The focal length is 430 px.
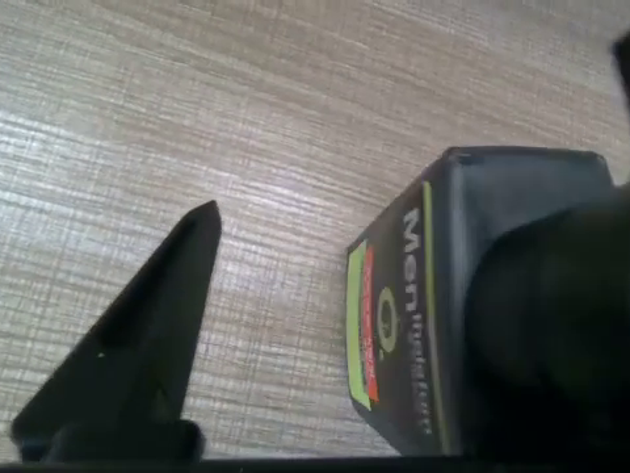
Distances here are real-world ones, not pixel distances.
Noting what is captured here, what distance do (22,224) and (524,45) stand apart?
0.760 ft

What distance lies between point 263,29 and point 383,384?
0.484ft

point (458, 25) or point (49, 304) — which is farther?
point (458, 25)

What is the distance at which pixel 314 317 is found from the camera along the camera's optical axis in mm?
165

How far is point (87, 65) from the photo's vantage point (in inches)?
6.37

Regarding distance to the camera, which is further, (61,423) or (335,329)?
(335,329)

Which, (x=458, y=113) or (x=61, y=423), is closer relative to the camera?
(x=61, y=423)

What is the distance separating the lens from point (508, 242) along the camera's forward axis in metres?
0.072

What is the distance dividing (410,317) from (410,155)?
0.108 m

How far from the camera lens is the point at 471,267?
7.7cm

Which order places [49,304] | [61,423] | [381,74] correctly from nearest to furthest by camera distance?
[61,423], [49,304], [381,74]

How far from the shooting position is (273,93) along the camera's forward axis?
6.89 inches

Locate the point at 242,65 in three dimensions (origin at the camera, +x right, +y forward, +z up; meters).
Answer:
(-0.029, 0.174, 0.070)

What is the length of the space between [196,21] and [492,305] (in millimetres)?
162

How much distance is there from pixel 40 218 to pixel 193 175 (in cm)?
5.3

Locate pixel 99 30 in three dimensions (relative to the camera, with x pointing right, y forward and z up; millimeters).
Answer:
(-81, 164, 78)

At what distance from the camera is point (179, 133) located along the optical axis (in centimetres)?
16.5

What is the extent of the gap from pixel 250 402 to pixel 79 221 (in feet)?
0.290

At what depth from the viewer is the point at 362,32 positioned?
0.616 feet

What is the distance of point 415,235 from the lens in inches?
3.55

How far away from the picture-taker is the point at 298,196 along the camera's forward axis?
0.561ft

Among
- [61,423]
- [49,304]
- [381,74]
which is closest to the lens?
[61,423]

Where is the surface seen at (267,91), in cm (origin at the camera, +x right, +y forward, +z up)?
(-1.9, 17.4, 5.9)
